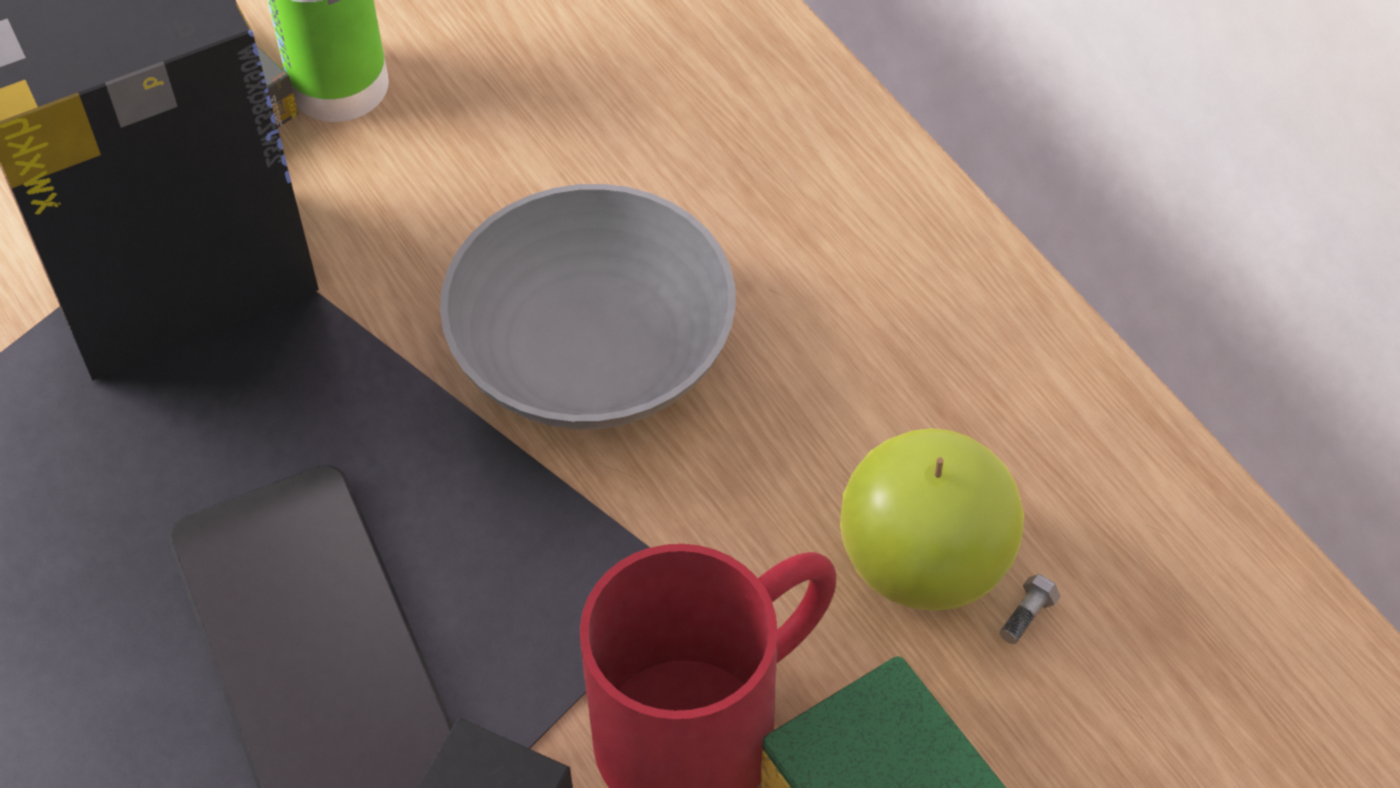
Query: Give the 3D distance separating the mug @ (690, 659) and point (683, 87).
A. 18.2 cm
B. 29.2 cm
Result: B.
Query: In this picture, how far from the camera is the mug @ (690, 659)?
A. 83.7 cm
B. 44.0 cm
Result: A.
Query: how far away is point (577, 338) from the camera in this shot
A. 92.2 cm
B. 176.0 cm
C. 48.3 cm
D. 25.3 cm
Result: A.
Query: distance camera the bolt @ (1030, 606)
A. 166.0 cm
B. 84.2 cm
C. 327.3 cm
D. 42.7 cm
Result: B.
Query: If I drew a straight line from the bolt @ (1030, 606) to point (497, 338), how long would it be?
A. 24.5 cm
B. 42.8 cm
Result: A.
